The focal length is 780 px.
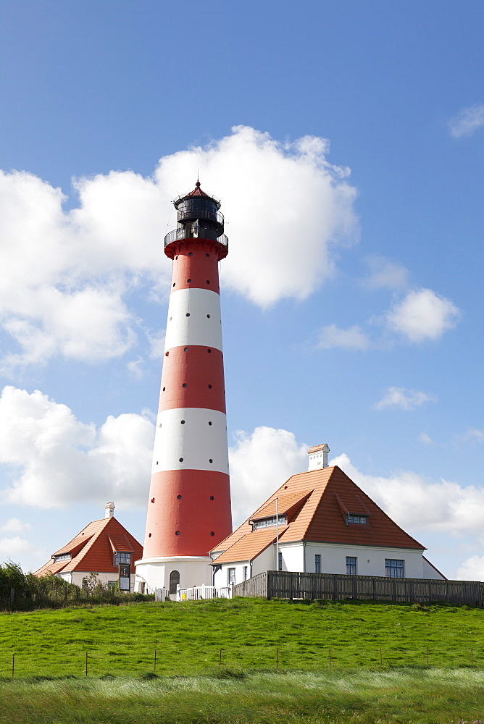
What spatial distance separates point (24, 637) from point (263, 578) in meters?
12.4

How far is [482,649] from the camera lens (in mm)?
28750

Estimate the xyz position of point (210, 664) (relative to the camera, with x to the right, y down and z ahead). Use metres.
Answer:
(-0.96, 9.18, 23.59)

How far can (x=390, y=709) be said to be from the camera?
18328mm

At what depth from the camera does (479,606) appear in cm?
3997

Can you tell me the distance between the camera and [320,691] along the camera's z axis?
19.2 metres

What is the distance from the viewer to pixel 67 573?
54.4 metres

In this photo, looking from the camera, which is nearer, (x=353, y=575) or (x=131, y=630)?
(x=131, y=630)

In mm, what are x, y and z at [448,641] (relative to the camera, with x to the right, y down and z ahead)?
(8017, 10824, 30125)

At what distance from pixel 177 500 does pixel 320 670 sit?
24159mm

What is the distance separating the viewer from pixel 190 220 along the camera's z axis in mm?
52969

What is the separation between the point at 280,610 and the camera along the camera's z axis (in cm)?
3381

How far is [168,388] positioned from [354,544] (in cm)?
1518

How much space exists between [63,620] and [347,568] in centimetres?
1582

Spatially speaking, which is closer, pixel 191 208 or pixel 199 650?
pixel 199 650

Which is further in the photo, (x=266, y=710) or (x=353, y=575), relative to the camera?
(x=353, y=575)

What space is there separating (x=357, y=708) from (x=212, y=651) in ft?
28.6

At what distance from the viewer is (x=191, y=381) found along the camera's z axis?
48.0m

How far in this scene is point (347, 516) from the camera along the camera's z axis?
138 feet

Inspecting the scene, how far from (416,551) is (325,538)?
6.29 m

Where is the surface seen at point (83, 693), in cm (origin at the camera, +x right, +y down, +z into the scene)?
(-364, 763, 1786)

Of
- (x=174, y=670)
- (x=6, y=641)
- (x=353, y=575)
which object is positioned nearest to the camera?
(x=174, y=670)

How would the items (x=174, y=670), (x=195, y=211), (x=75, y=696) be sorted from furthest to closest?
(x=195, y=211)
(x=174, y=670)
(x=75, y=696)
